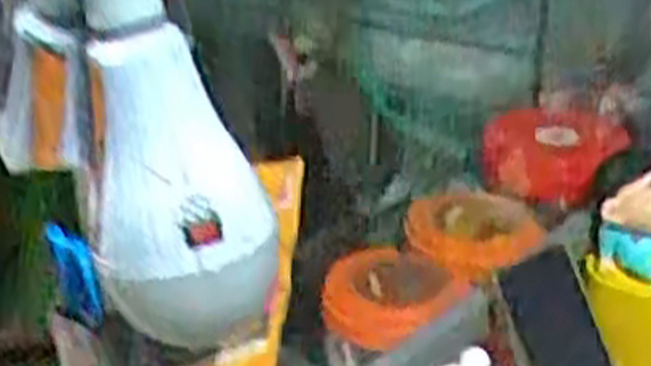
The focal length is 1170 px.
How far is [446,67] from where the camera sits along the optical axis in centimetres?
120.7

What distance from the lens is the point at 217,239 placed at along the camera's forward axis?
0.47 meters

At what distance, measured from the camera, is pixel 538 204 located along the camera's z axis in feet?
3.15

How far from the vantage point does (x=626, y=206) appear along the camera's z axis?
2.847ft

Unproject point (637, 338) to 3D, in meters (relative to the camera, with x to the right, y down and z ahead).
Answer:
(0.231, 0.115, 0.874)

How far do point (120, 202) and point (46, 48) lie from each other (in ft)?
0.25

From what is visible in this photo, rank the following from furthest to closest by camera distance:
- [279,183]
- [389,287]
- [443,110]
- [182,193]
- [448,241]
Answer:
[443,110], [448,241], [389,287], [279,183], [182,193]

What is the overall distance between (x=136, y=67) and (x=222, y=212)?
0.07m

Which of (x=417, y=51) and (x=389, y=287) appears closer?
(x=389, y=287)

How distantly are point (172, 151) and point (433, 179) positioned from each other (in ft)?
3.02

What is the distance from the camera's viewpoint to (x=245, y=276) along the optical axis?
1.569ft

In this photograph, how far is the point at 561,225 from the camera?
944 mm

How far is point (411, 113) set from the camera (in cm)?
122.5

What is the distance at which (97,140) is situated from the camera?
0.48 m

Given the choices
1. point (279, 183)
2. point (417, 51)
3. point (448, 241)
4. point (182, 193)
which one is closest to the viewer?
point (182, 193)

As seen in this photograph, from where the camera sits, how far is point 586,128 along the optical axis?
1.02 meters

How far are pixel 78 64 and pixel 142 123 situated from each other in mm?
39

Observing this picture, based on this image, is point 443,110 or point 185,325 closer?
point 185,325

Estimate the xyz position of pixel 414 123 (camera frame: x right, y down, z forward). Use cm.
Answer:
(9.4, -6.3, 124.9)

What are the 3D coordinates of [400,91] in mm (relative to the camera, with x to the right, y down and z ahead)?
(75, -92, 1188)

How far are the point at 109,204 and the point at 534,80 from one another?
3.081 feet

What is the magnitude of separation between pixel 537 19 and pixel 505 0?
0.04 metres

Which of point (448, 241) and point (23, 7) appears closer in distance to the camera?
point (23, 7)
